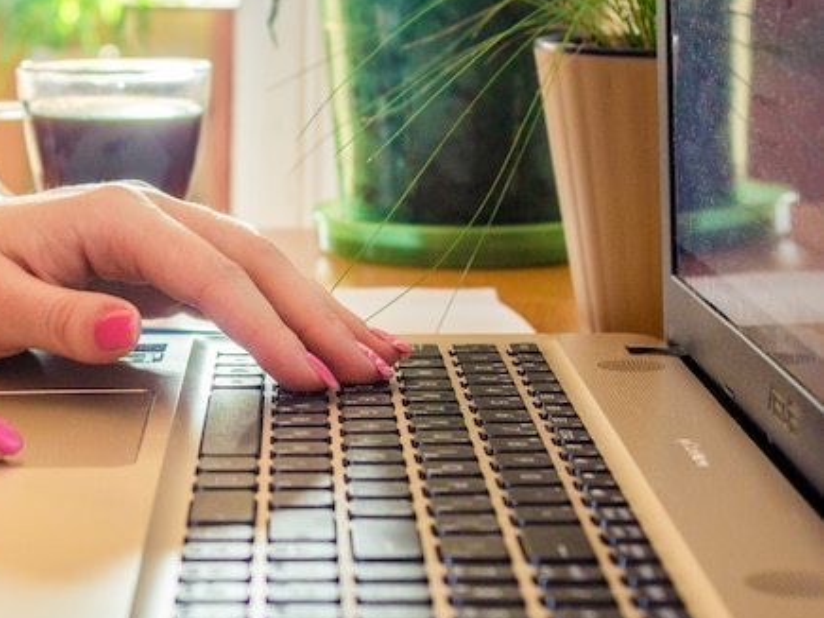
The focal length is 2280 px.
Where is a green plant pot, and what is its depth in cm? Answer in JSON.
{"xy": [431, 114], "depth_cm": 97.2}
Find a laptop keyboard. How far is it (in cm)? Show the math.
Position in the image: (416, 518)
Endpoints: (193, 499), (654, 552)
Size in pixels = sqrt((654 - 193)^2 + (552 - 499)^2) = 464 px
Real size: about 11.5 cm
Depth = focal length * real size / size in pixels = 2280 * 11.5 / 464 = 56.5 cm
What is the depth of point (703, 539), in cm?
55.8
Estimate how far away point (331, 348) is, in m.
0.695
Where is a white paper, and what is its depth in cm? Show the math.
Position in the image: (403, 312)
Endpoints: (146, 324), (520, 316)
Size in pixels = sqrt((520 - 146)^2 + (324 - 316)^2) = 374 px
Real size: about 14.2 cm
Depth = focal length * real size / size in pixels = 2280 * 14.2 / 374 = 86.6 cm
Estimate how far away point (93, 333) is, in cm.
67.4
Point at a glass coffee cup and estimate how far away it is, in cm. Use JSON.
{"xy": [99, 123], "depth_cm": 90.5}
